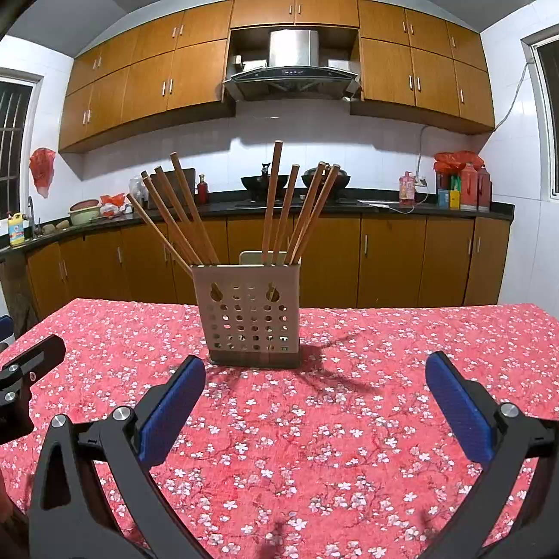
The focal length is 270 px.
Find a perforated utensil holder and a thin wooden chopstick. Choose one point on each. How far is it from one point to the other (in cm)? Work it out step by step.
Perforated utensil holder: pixel (248, 303), depth ≈ 31.0 cm
Thin wooden chopstick: pixel (183, 262), depth ≈ 30.4 cm
Difference in the image plane ≈ 9.8 cm
Depth difference = 31.0 − 30.4 = 0.6 cm
Distance = √(difference in the image plane² + depth difference²) = √(9.8² + 0.6²) = 9.8 cm
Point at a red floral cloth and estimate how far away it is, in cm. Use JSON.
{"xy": [336, 457], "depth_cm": 20.7}
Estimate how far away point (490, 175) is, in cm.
169.0
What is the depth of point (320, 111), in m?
1.745
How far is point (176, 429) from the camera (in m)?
0.076
